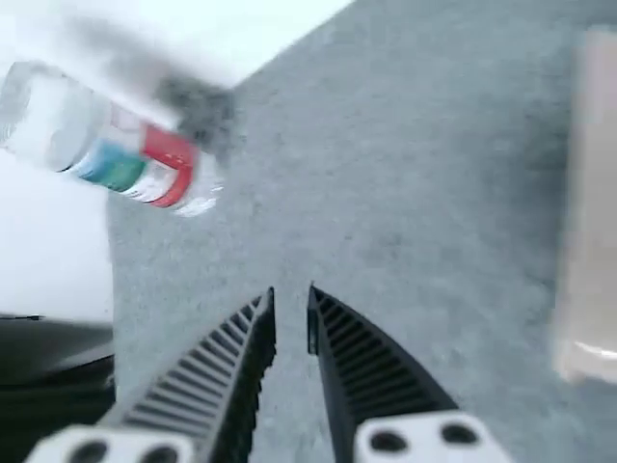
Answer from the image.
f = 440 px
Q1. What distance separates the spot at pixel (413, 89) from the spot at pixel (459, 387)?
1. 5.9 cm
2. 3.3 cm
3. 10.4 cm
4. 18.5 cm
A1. 4.

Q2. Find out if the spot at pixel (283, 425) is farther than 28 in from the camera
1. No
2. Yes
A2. 1.

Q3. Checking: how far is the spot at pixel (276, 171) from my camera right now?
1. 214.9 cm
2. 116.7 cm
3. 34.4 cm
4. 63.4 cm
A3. 3.

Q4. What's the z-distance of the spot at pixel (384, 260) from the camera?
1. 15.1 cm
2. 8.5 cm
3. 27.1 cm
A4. 3.

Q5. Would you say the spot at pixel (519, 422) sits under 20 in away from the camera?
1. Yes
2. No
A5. 1.

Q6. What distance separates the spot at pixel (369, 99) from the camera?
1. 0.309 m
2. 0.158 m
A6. 1.

